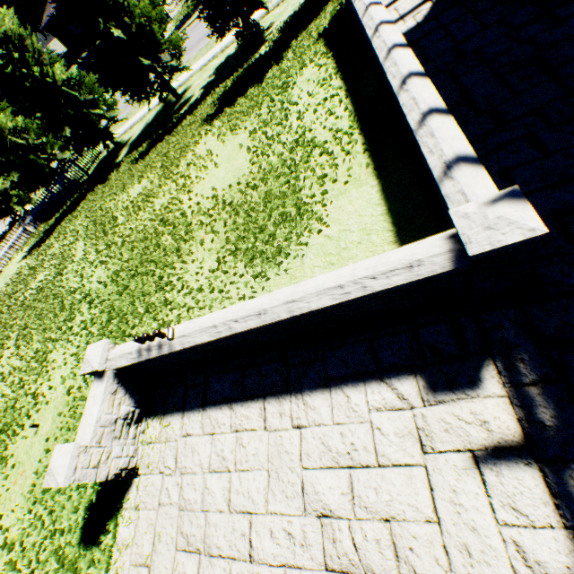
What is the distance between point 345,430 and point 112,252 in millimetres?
8250

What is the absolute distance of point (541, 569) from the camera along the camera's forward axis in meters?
1.89

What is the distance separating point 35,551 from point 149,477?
2.61 m

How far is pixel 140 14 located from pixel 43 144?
1133 cm

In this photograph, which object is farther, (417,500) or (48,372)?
(48,372)

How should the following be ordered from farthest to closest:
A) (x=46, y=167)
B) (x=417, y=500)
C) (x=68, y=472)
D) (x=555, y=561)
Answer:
(x=46, y=167)
(x=68, y=472)
(x=417, y=500)
(x=555, y=561)

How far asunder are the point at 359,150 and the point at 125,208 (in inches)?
326

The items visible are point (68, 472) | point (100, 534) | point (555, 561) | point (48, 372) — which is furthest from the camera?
point (48, 372)

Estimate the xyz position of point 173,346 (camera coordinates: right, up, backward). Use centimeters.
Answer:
(-141, -74, -358)

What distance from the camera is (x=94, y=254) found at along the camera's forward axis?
909cm

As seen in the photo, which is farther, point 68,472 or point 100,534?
point 100,534

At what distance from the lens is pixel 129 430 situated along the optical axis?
4.14 metres

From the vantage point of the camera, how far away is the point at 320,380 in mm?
3236

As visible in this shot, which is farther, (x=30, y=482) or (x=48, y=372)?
(x=48, y=372)

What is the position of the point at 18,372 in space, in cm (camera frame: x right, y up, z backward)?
(-726, -232, -776)

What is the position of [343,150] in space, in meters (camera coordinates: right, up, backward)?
(0.95, 2.29, -4.80)

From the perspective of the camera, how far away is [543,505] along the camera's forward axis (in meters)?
2.00

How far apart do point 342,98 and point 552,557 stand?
263 inches

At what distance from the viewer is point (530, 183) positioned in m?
2.97

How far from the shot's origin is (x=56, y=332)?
7613 mm

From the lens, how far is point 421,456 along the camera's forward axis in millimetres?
2473

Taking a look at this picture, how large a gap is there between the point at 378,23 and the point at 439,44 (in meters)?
1.17

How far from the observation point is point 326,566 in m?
2.49
